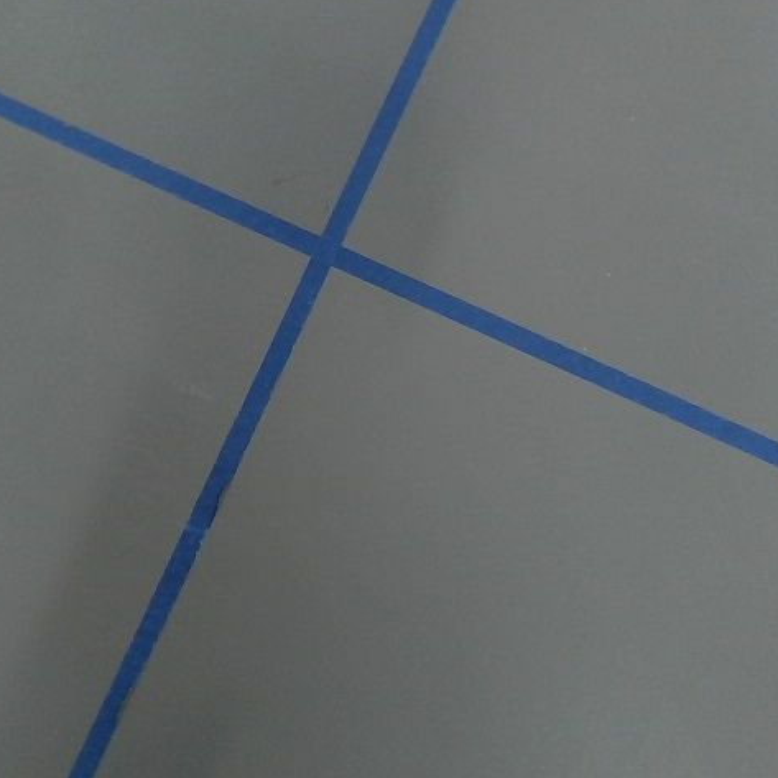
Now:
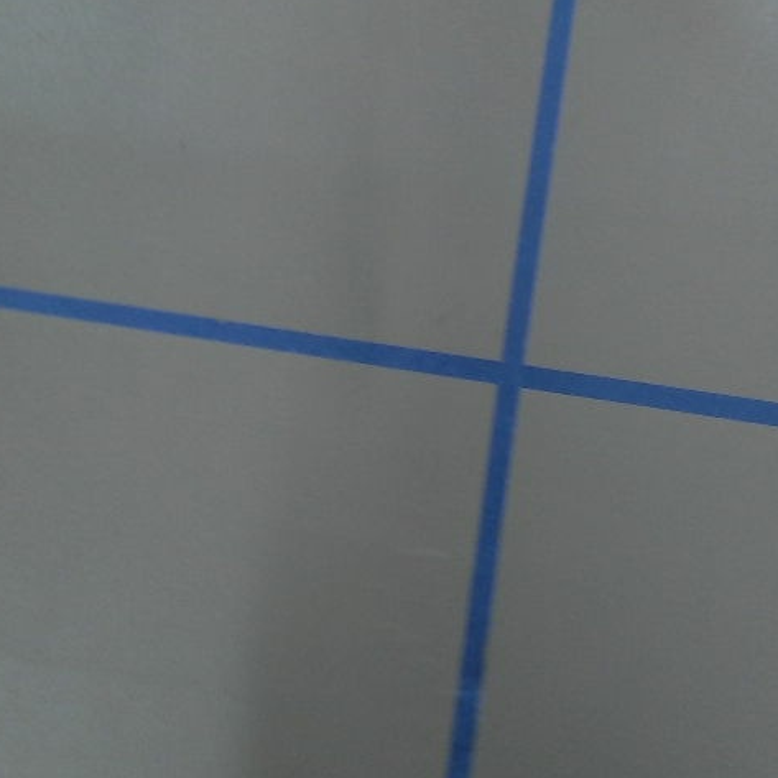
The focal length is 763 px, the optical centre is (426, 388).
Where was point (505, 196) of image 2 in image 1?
[369, 86]
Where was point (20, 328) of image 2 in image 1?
out of view
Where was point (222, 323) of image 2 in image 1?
[68, 125]
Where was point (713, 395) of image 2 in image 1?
[501, 321]
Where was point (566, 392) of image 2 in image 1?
[371, 281]
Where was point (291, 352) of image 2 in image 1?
[126, 172]
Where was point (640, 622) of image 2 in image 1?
[376, 507]
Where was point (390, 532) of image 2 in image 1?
[171, 364]
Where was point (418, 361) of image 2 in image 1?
[244, 214]
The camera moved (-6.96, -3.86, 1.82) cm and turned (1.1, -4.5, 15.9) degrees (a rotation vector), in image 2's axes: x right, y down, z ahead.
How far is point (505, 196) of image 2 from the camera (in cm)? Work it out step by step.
Same point in image 1: (369, 86)
Lens distortion: small
Corrected for the turn = (369, 86) rotated by (-1.1, 4.5, -15.9) degrees = (351, 123)
Disparity in x = 351 − 505 = -154 px
Pixels from centre = 351 − 426 = -75 px
Depth = (focal length × move right − pixels from centre × move ahead) / disparity = (763 × (-6.96) − (-75) × 1.82) / (-154) = (-5310.48 − (-136.5)) / (-154) = -5173.98 / (-154) = 33.6 cm
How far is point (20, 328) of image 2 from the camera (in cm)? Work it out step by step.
Same point in image 1: out of view, so can't triangulate
Depth ≈ 35.5 cm
